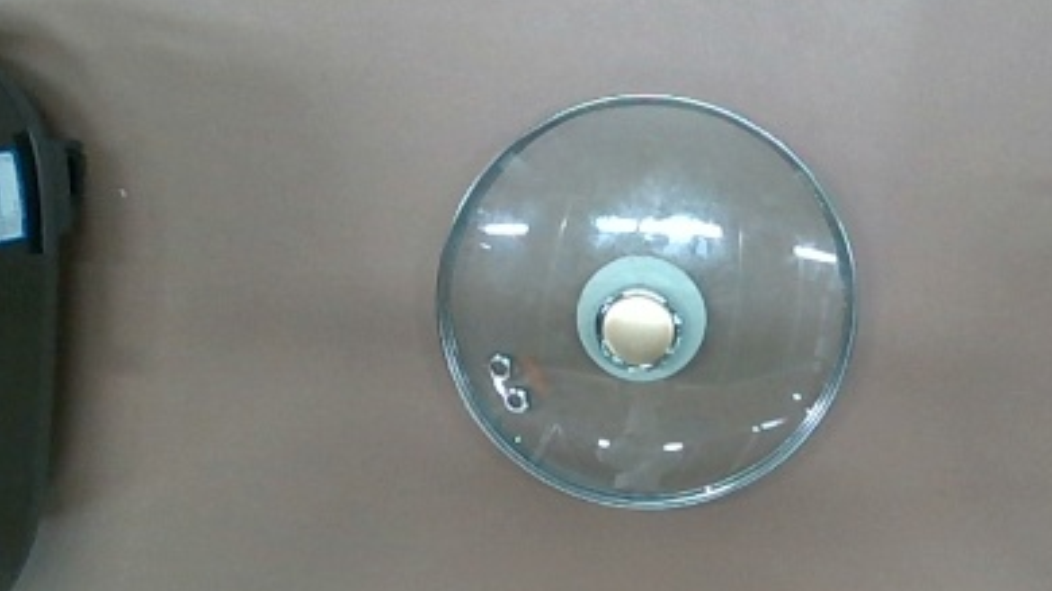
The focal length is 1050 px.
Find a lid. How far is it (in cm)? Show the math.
Location: (646, 271)
Endpoints: (438, 300), (853, 300)
Size in pixels = 853 - 438 = 415 px
Real size ≈ 23.8 cm
Distance = focal length · real size / size in pixels = 1050 · 23.8 / 415 = 60.2 cm
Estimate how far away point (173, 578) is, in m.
0.639
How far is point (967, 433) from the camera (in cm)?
60.4
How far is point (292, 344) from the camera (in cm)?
61.3
